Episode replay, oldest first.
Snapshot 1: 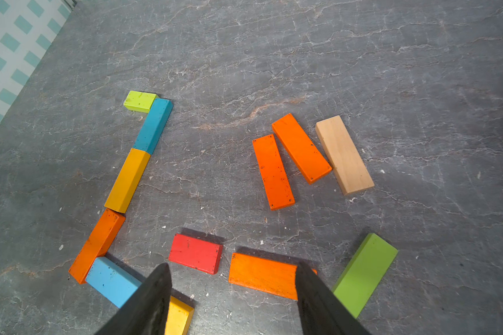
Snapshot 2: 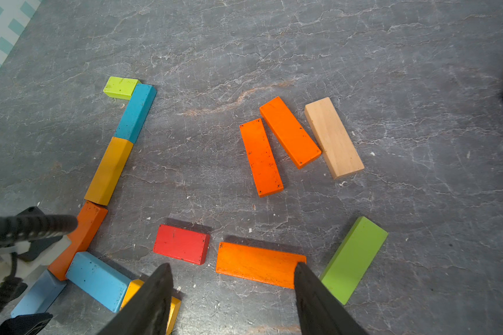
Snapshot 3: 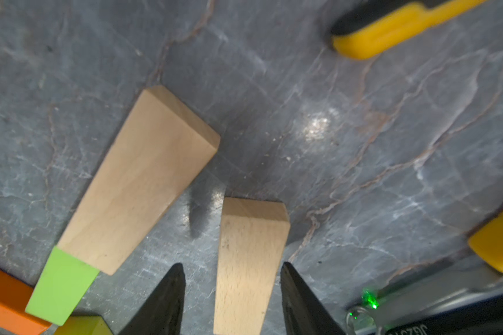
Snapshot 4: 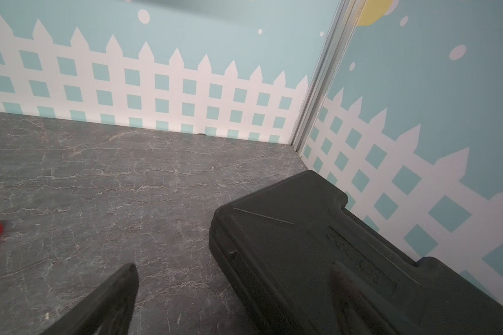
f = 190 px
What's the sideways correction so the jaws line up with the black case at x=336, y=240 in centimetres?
Right 11 cm.
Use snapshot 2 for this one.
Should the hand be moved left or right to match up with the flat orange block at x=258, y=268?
Right.
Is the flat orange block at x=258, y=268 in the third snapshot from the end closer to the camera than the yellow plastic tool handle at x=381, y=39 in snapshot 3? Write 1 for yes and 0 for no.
0
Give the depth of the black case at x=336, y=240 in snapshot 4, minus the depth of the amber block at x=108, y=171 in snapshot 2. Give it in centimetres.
-7 cm.
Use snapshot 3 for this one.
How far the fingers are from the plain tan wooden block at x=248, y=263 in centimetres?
1 cm.
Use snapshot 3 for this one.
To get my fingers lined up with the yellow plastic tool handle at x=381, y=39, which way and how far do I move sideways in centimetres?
Right 4 cm.
